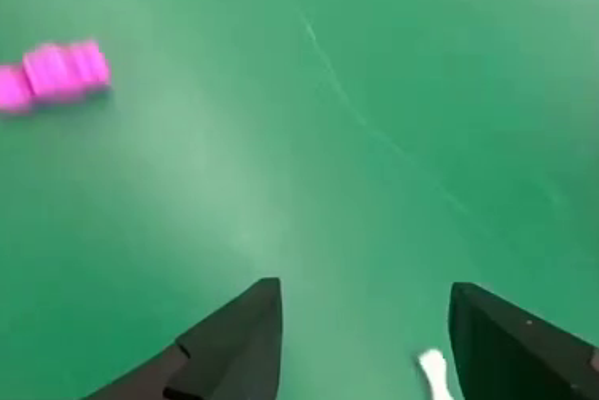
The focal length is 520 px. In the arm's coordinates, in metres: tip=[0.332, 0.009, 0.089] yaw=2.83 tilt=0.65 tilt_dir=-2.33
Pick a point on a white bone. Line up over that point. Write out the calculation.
White bone: at (438, 384)
Going straight down, the gripper lands at: (282, 311)
Error right in the picture ≈ 0.064 m
Error up in the picture ≈ -0.028 m
Picture right, in the arm's axes = (cos(yaw), sin(yaw)) = (cos(2.83), sin(2.83)) = (-0.952, 0.307)
Picture up, in the arm's axes = (-sin(yaw), cos(yaw)) = (-0.307, -0.952)
Move = error right × picture right + error up × picture up = 0.064 × (-0.952, 0.307) + (-0.028) × (-0.307, -0.952) = (-0.052, 0.046) m
New position = tip + move = (0.332, 0.009) + (-0.052, 0.046) = (0.280, 0.055) m
Distance to move = √((-0.052)² + 0.046²) = 0.069 m
Lined up to begin with (within 0.02 m)? 0.069 ≥ 0.02, so no
